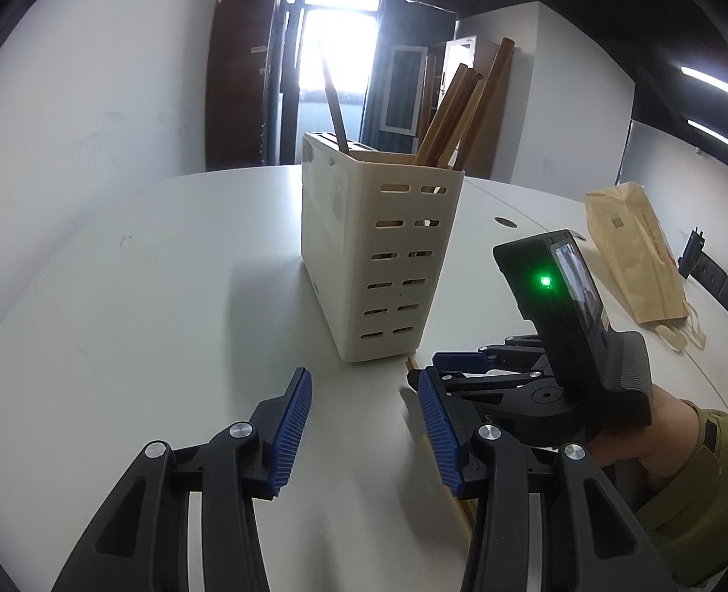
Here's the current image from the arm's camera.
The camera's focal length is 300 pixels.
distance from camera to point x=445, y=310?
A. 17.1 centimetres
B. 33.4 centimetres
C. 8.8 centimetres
B. 33.4 centimetres
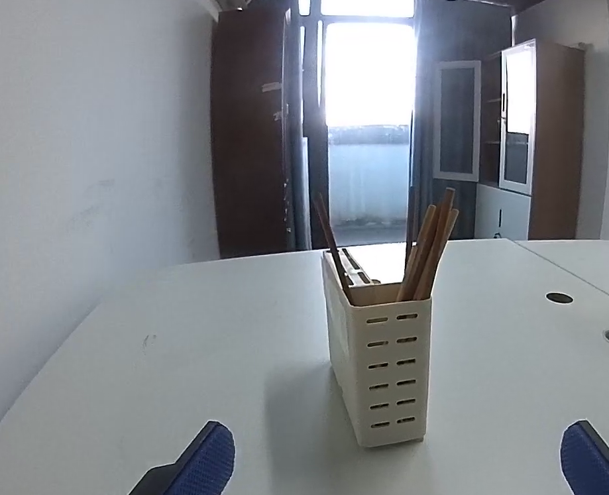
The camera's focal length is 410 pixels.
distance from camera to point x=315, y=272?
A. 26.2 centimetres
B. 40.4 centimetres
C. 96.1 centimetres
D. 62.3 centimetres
C. 96.1 centimetres
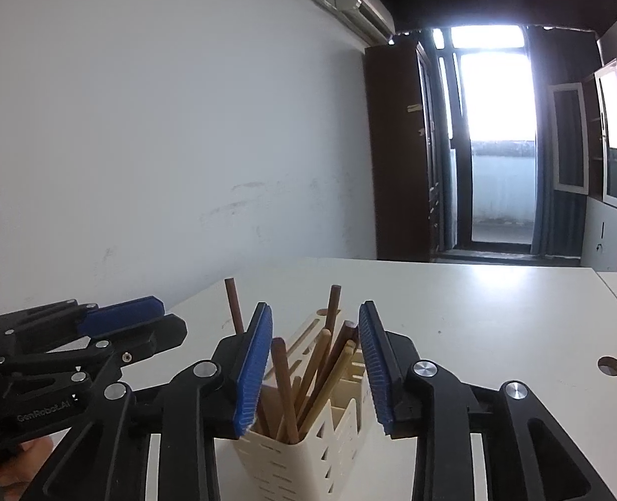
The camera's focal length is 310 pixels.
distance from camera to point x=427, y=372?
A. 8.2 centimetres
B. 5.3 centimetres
A. 8.2 centimetres
